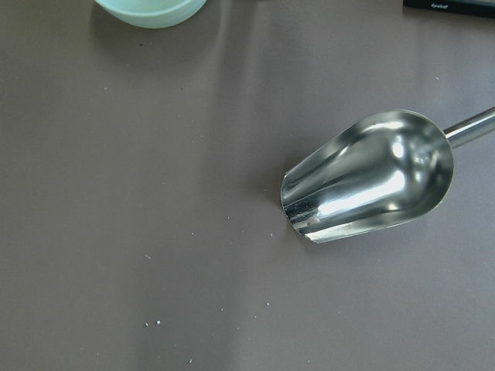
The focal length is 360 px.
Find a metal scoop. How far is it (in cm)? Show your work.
Pixel: (371, 182)
Edge pixels: (377, 113), (404, 222)
Size in pixels = √((404 − 377)² + (222 − 113)²) = 112 px
Physical size ≈ 10.2 cm
Depth = focal length × physical size ÷ size in pixels = 360 × 10.2 ÷ 112 = 32.8 cm
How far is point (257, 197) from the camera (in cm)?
34.4
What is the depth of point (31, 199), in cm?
35.0
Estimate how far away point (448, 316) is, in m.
0.324
